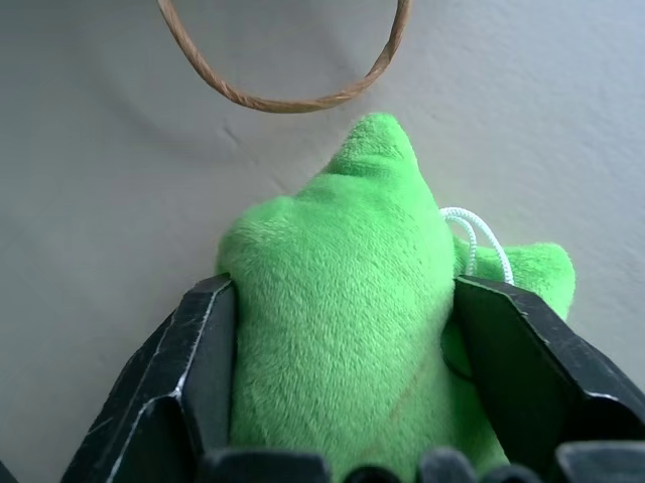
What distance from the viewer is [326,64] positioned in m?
0.141

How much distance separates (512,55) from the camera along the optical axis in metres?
0.136

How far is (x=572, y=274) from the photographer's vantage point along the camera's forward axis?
4.02 inches

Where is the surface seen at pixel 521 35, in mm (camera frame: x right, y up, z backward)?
(71, 72, -137)

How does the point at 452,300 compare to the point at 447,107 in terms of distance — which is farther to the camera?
the point at 447,107

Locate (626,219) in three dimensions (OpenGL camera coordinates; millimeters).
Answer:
(98, 7, -124)

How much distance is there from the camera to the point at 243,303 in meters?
0.083

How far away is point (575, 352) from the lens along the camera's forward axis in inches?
2.54

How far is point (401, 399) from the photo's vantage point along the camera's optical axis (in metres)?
0.078

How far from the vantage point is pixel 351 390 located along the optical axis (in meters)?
0.073

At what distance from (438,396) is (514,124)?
0.316 ft

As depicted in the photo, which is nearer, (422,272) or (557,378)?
(557,378)

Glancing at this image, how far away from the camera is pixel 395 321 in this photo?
7.9 cm

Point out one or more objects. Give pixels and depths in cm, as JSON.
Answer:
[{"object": "green plush toy", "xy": [349, 323], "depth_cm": 7.6}]

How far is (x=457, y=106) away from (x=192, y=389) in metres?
0.121

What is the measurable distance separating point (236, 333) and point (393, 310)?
33 millimetres

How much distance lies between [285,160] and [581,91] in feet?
0.338

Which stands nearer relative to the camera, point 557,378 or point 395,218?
point 557,378
